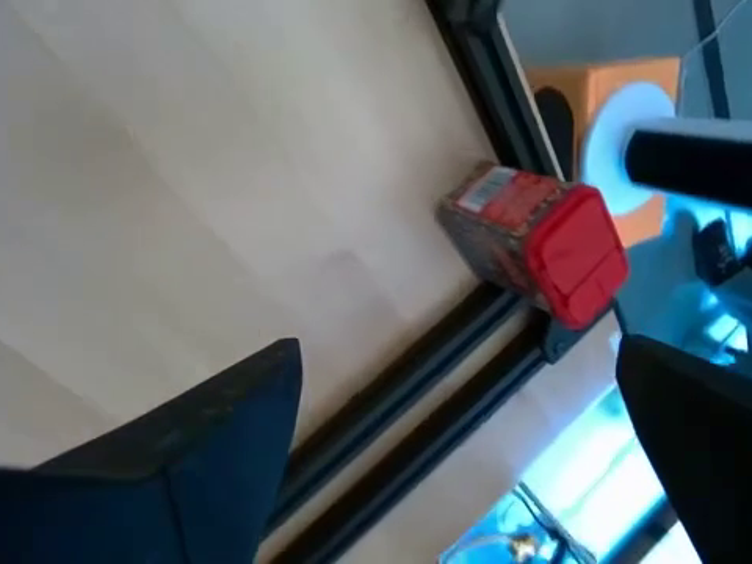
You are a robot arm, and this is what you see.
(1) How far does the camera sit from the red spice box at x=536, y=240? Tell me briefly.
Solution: Measured from the camera, the red spice box at x=536, y=240 is 23.5 cm away.
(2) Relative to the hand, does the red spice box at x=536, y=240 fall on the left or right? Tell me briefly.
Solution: Horizontally, the red spice box at x=536, y=240 is offset from the gripper to the right.
